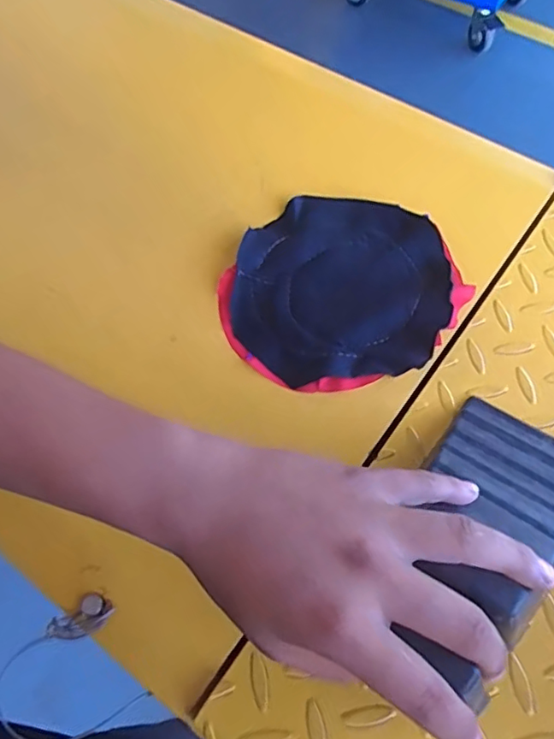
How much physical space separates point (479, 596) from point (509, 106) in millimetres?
2485

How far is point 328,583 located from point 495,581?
0.083 m

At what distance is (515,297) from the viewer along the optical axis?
16.47 inches

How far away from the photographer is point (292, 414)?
38.3 cm

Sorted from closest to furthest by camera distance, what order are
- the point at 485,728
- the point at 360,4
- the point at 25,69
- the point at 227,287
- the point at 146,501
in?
the point at 146,501, the point at 485,728, the point at 227,287, the point at 25,69, the point at 360,4

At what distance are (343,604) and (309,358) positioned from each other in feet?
0.663

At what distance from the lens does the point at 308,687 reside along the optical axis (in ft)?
1.005

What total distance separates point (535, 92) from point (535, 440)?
2.363m

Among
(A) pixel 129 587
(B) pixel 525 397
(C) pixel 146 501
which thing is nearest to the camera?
(C) pixel 146 501

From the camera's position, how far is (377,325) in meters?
0.395

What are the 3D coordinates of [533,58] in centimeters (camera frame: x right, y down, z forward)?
(97.4, -118.2, 218.6)

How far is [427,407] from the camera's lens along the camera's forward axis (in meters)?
0.381

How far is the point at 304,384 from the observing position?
1.276 ft

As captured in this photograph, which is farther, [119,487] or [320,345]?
[320,345]

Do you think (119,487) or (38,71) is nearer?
(119,487)

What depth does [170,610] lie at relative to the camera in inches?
13.02

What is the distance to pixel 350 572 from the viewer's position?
23.0cm

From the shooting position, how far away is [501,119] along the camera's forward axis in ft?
7.639

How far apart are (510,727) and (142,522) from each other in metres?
0.217

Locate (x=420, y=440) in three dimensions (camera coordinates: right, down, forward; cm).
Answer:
(9.3, 4.6, 37.2)

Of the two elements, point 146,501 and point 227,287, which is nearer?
point 146,501

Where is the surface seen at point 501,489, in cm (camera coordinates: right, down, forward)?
(12.4, 6.6, 31.7)

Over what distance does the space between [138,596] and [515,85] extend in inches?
97.85
